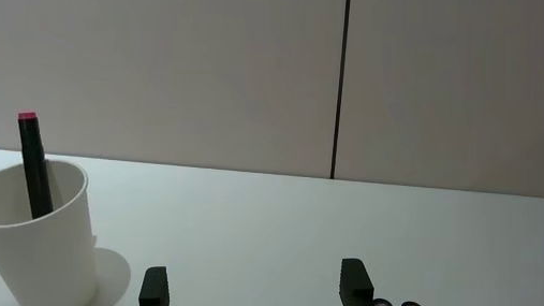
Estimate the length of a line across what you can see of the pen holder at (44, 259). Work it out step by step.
Physical size ≈ 12.9 cm
Edges: (5, 169), (92, 297)
Size in pixels = sqrt((92 - 5)^2 + (297 - 169)^2) = 155 px
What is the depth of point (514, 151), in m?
0.45
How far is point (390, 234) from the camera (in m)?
0.43
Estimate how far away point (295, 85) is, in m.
0.47
